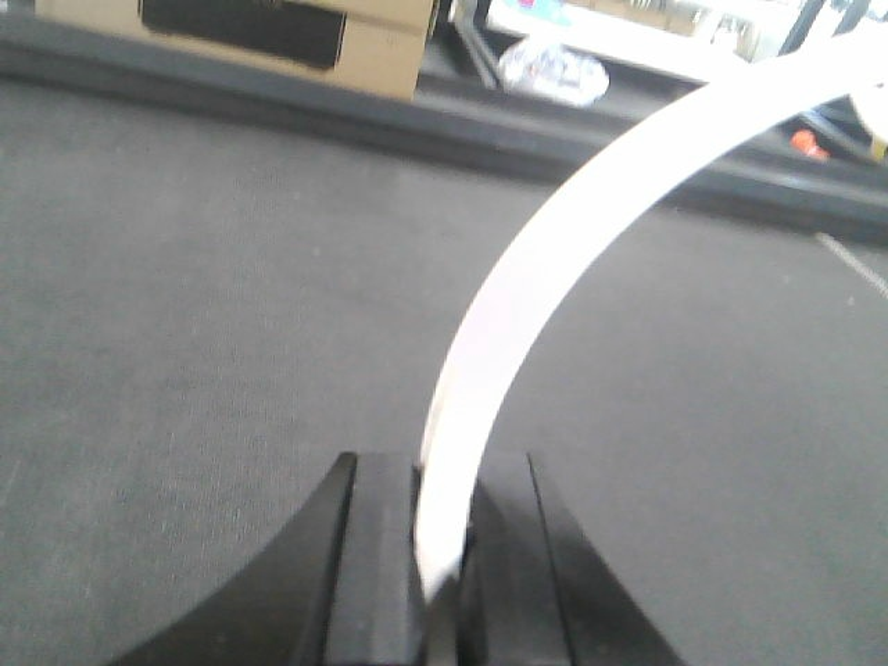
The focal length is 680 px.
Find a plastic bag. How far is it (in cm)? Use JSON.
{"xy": [565, 86], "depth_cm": 158.2}
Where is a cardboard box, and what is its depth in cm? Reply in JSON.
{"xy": [380, 45], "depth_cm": 88.4}
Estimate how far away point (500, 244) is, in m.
0.827
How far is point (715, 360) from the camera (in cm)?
75.1
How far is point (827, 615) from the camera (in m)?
0.505
